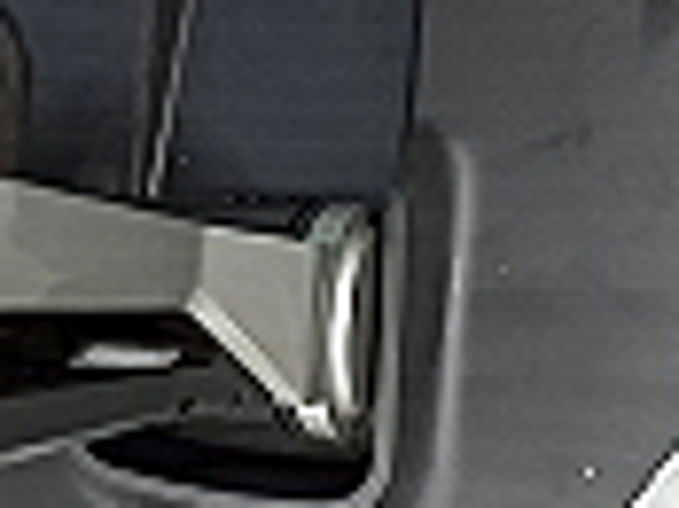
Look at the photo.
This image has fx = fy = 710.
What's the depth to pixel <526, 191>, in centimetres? 46.8 cm
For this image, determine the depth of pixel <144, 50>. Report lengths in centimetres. 58.6 cm
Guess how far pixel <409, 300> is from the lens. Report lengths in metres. 0.474 m
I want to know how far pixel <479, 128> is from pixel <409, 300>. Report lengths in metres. 0.127 m
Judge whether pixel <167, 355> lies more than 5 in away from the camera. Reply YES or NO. YES
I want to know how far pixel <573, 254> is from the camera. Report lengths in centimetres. 45.4 cm
